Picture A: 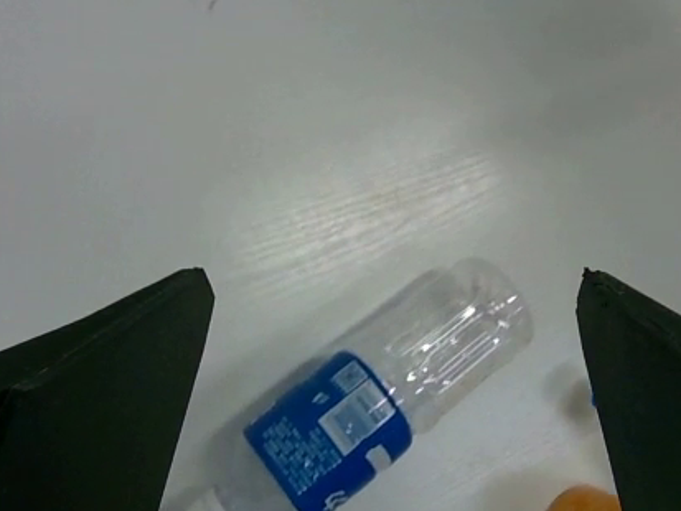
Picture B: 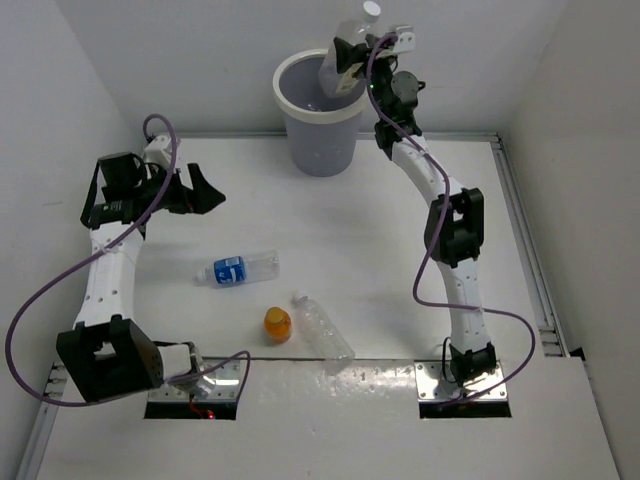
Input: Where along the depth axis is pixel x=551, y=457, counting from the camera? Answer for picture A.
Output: 421 mm
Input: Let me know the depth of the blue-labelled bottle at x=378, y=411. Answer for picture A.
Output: 328 mm
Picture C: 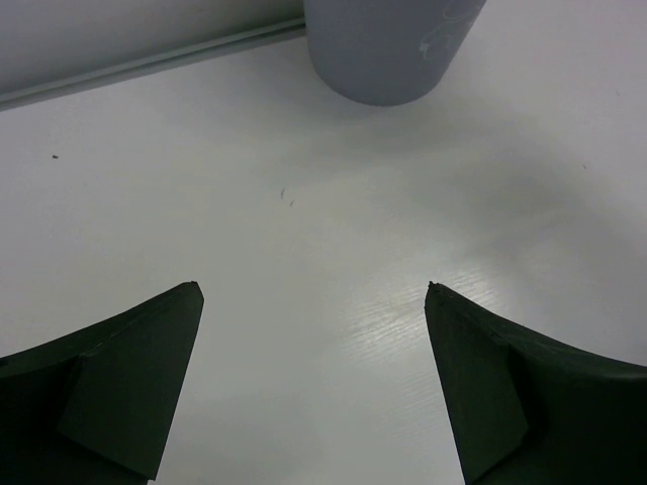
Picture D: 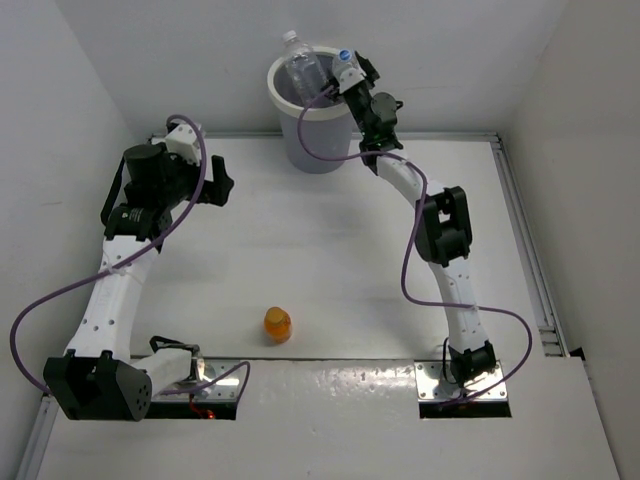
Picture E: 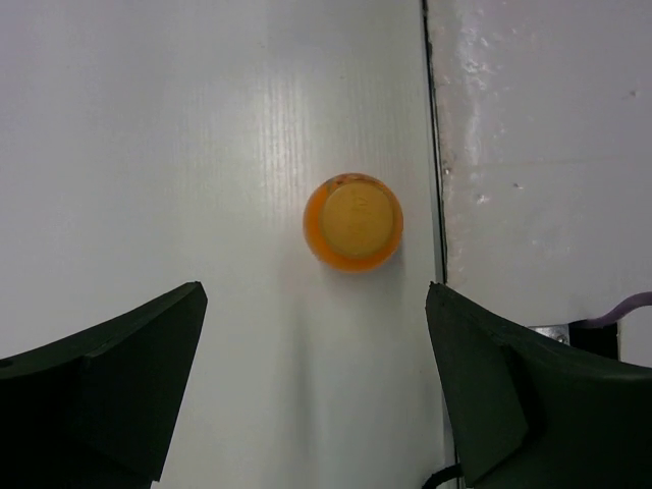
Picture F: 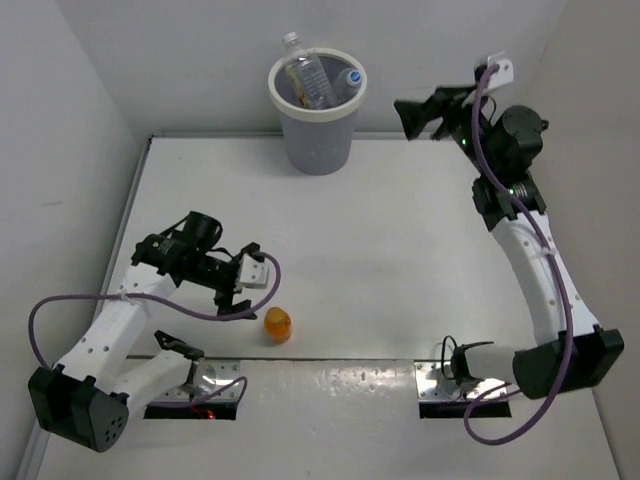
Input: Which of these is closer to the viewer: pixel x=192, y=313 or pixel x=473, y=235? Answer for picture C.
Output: pixel x=192, y=313
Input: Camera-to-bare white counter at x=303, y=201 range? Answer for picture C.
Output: 467 mm
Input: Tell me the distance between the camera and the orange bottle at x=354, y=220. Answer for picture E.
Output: 196 mm
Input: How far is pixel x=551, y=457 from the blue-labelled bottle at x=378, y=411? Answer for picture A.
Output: 161 mm
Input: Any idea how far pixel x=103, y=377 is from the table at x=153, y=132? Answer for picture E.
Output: 276 mm
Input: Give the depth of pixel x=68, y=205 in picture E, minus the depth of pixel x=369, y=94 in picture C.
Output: -167 mm
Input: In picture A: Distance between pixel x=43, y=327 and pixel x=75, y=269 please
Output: 32 mm
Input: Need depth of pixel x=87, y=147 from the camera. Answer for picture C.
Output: 481 mm
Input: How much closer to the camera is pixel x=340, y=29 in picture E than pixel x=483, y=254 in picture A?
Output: 111 mm
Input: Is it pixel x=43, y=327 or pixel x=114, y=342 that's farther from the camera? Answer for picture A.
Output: pixel x=43, y=327
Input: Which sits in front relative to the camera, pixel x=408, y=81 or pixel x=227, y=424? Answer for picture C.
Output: pixel x=227, y=424
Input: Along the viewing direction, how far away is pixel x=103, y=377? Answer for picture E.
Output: 86 mm
